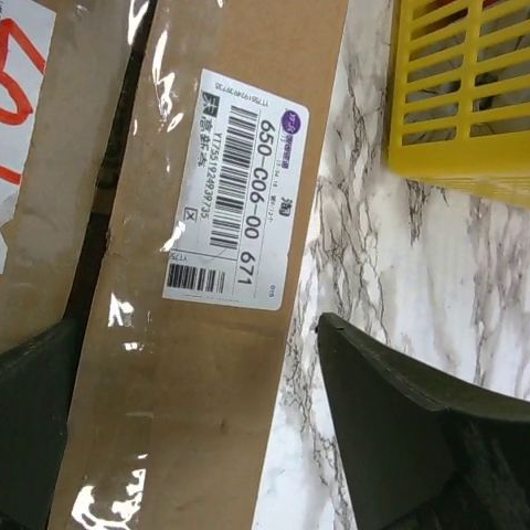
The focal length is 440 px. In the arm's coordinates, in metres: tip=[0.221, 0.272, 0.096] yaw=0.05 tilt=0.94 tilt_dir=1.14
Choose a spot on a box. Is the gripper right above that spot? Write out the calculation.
Box: pixel (183, 348)
Going straight down, the gripper lands at: (199, 324)
Gap right in the image ~ -0.010 m
Gap up in the image ~ -0.005 m
Image right, in the arm's axes = (cos(yaw), sin(yaw)) = (cos(0.05), sin(0.05)) = (0.999, 0.050)
Image up, in the arm's axes = (-sin(yaw), cos(yaw)) = (-0.050, 0.999)
Move = gap right * image right + gap up * image up = -0.010 * (0.999, 0.050) + (-0.005) * (-0.050, 0.999) = (-0.010, -0.005) m
Goal = tip + move = (0.221, 0.272) + (-0.010, -0.005) = (0.211, 0.267) m
Length of the move = sqrt((-0.010)**2 + (-0.005)**2) = 0.011 m
Lined up (within 0.02 m)? 0.011 < 0.02, so yes
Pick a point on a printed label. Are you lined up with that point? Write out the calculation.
Printed label: pixel (234, 218)
Going straight down, the gripper lands at: (199, 324)
Gap right in the image ~ 0.009 m
Gap up in the image ~ 0.036 m
Image right, in the arm's axes = (cos(yaw), sin(yaw)) = (cos(0.05), sin(0.05)) = (0.999, 0.050)
Image up, in the arm's axes = (-sin(yaw), cos(yaw)) = (-0.050, 0.999)
Move = gap right * image right + gap up * image up = 0.009 * (0.999, 0.050) + 0.036 * (-0.050, 0.999) = (0.007, 0.036) m
Goal = tip + move = (0.221, 0.272) + (0.007, 0.036) = (0.228, 0.308) m
Length of the move = sqrt(0.007**2 + 0.036**2) = 0.037 m
Lined up (within 0.02 m)? 0.037 >= 0.02, so no
